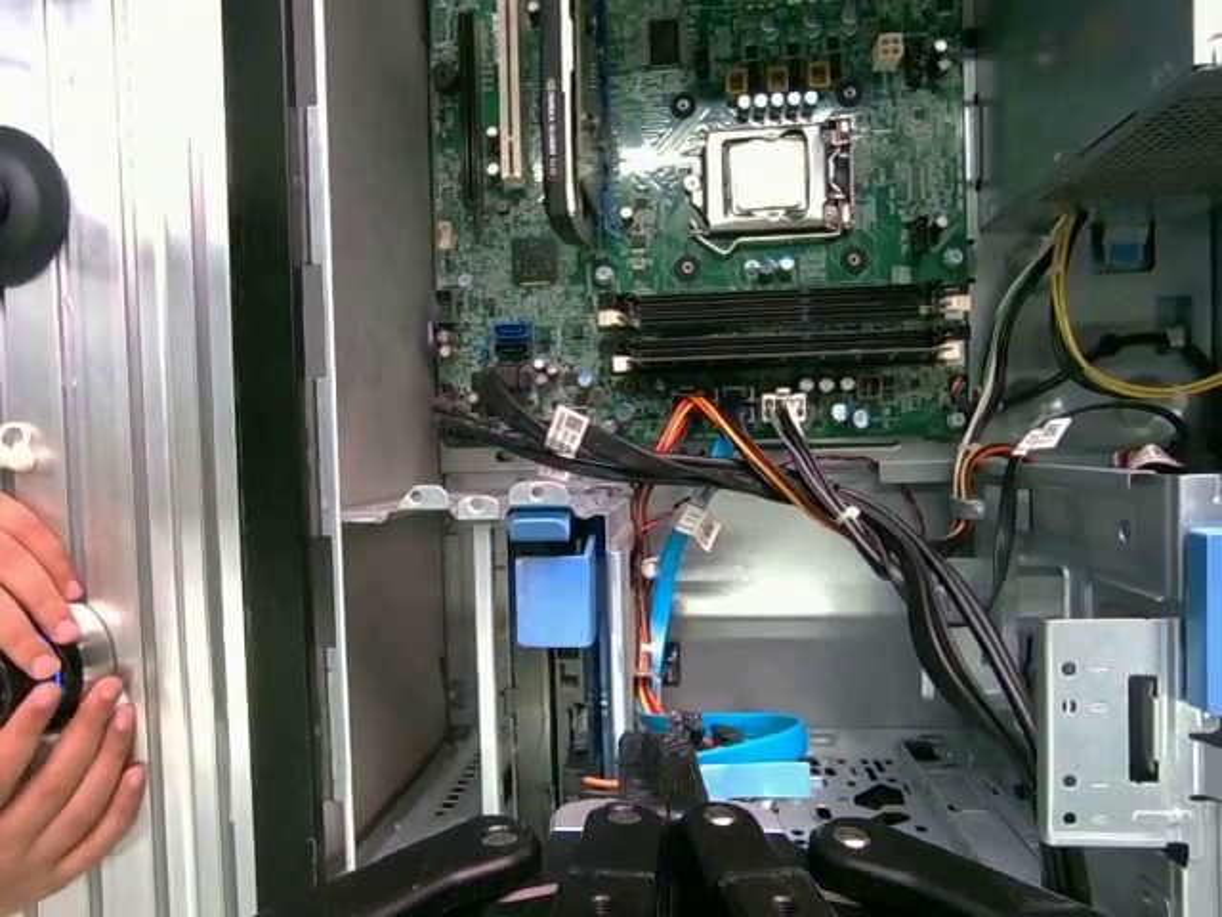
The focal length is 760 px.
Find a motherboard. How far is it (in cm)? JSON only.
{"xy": [697, 195], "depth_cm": 34.6}
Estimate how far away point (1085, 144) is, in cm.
24.9
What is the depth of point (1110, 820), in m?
0.197
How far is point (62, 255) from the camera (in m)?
0.403
